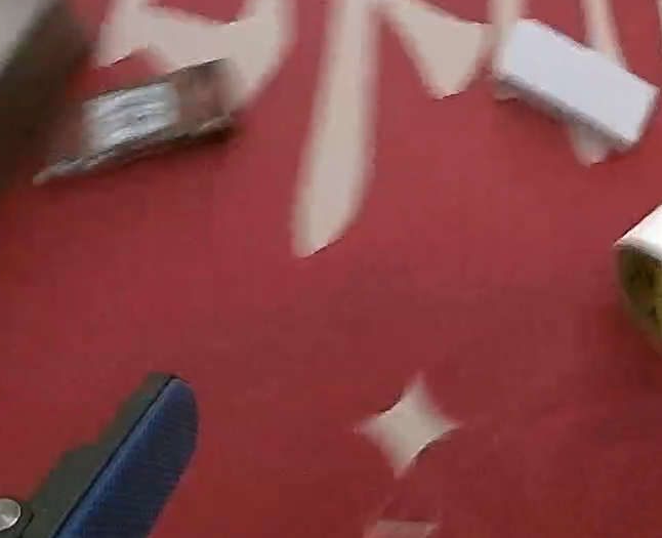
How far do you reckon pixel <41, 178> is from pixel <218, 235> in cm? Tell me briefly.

Best guess: 6.2 cm.

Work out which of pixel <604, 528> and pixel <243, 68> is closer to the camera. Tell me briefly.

It looks like pixel <604, 528> is nearer.

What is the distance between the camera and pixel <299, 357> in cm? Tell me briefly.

Somewhere near 17.9 cm.

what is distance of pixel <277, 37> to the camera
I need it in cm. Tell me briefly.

It's about 19.4 cm away.

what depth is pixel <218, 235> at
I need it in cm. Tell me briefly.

18.6 cm or so.

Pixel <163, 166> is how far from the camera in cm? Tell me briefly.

Estimated at 19.0 cm.

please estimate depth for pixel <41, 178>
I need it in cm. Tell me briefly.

Looks like 18.4 cm.

